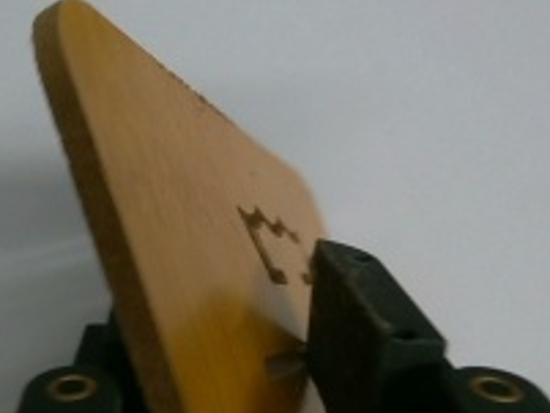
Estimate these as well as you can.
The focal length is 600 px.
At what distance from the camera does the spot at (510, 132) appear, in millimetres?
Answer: 251 millimetres
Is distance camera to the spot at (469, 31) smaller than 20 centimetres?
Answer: no
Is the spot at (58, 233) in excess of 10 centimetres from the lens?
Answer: yes
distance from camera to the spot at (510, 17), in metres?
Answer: 0.277 metres
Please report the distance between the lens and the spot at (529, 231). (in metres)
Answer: 0.235 metres
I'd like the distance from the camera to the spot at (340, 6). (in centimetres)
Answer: 24.5 centimetres
